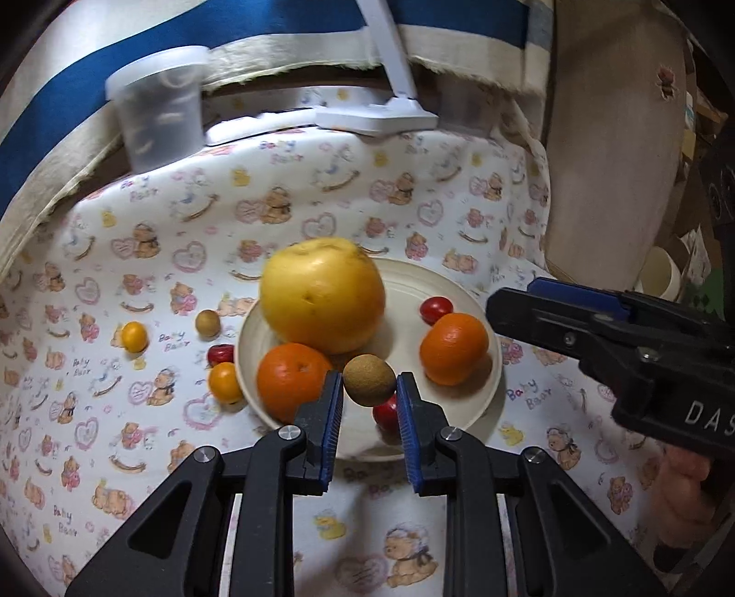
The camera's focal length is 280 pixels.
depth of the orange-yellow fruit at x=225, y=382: 17cm
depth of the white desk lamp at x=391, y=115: 22cm
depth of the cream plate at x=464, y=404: 17cm
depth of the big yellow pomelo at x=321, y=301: 17cm
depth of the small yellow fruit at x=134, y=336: 19cm
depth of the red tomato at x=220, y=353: 19cm
